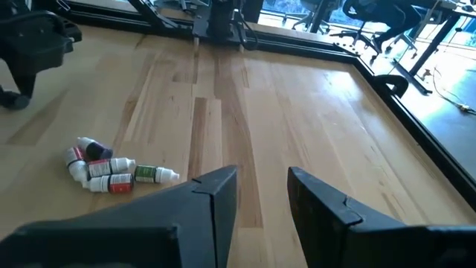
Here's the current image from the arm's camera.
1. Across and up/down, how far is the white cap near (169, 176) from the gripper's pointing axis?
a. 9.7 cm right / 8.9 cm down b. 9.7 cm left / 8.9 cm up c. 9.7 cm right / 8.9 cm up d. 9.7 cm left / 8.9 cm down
d
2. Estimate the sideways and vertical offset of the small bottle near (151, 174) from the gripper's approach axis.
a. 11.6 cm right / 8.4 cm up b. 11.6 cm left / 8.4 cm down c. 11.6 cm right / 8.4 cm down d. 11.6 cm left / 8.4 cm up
b
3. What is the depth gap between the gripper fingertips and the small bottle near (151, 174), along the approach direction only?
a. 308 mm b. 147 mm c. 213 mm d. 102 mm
b
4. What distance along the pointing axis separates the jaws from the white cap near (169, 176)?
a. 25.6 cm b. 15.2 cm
b
